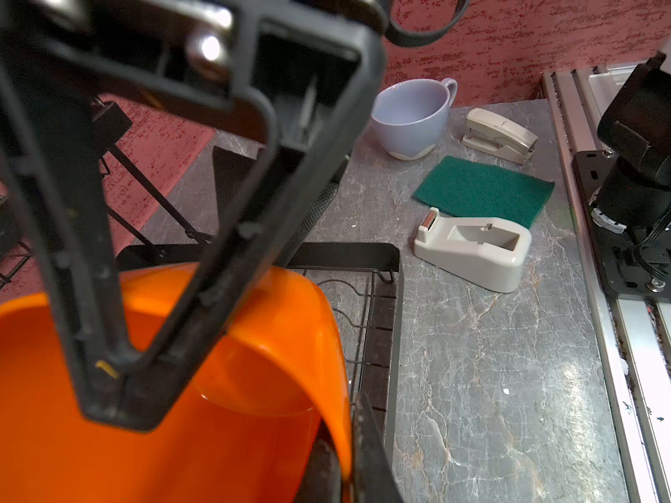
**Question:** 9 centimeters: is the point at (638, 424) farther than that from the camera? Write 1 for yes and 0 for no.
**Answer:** 1

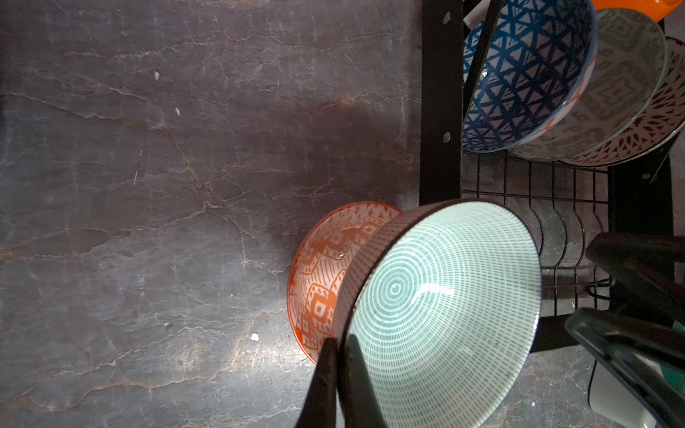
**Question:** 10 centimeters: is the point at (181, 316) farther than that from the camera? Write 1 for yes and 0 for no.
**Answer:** 1

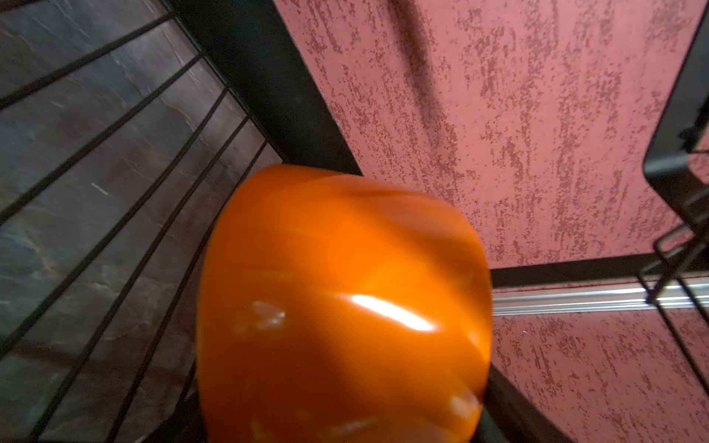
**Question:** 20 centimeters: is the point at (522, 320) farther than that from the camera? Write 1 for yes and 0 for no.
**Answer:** 1

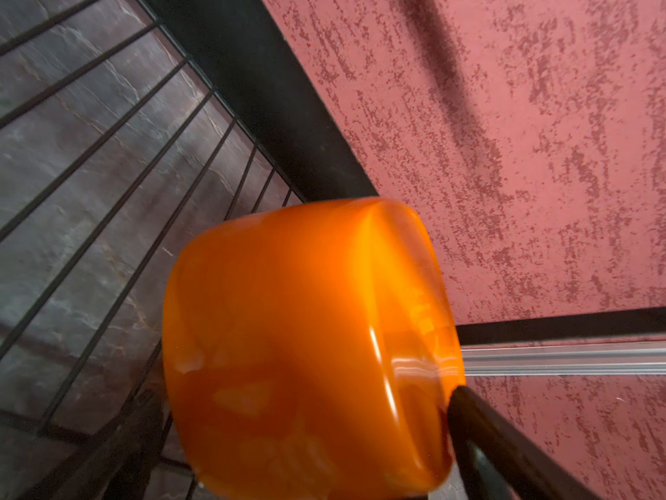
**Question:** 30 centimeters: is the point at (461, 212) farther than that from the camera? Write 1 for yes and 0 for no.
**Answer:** 1

